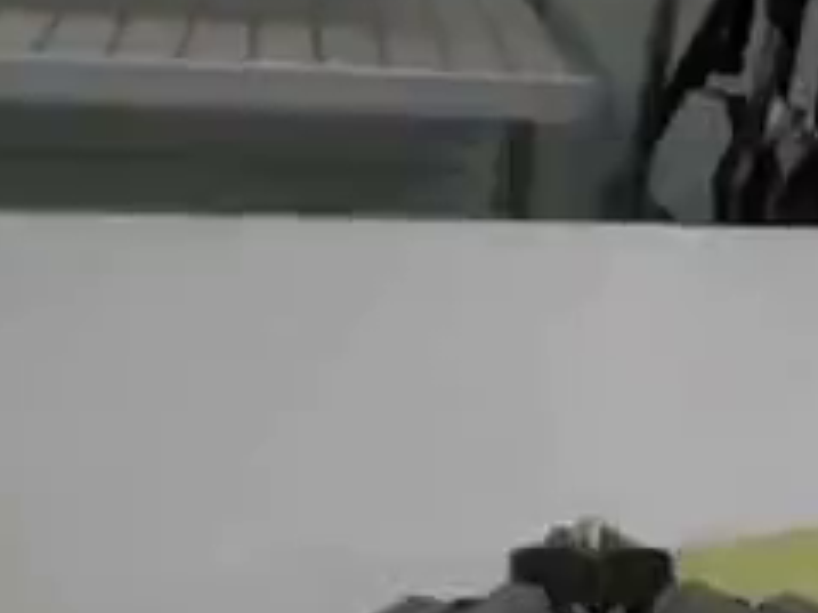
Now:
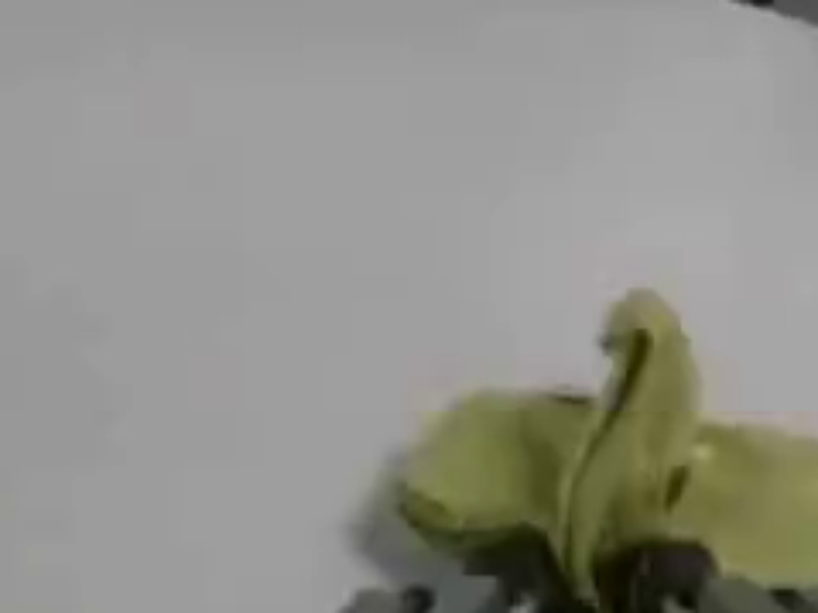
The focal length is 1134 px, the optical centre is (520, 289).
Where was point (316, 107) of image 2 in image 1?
[325, 591]
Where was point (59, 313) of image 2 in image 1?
out of view
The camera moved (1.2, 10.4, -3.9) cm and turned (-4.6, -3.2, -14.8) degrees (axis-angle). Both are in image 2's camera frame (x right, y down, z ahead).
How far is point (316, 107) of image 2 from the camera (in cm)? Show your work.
In image 1: (325, 591)
Lens distortion: small
With the camera's turn undone = (325, 591) rotated by (4.6, 3.2, 14.8) degrees = (334, 444)
Disparity in y = 444 - 107 = 337 px
Pixels from centre = 444 - 289 = 155 px
Depth = (focal length · move down - pixels from centre · move ahead) / disparity = (1134 · 10.4 - 155 · (-3.9)) / 337 = (11793.6 - (-604.5)) / 337 = 12398.1 / 337 = 36.8 cm
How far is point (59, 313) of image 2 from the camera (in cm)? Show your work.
In image 1: out of view, so can't triangulate
Depth by eye ≈ 25.0 cm
